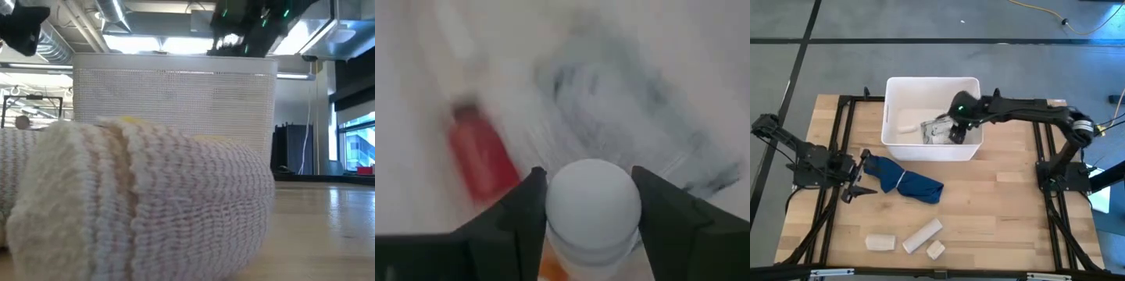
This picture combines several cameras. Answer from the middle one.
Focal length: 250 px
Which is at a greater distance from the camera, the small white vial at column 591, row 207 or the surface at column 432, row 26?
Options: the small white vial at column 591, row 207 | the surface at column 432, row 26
the surface at column 432, row 26
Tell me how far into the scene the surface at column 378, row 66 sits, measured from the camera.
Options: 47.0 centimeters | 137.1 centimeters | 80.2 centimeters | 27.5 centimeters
27.5 centimeters
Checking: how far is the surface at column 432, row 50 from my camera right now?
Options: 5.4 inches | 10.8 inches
10.8 inches
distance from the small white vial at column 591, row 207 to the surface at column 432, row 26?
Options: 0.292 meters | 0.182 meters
0.292 meters
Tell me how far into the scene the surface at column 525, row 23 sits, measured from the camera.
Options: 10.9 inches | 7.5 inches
10.9 inches
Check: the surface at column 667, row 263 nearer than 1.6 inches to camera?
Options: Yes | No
No
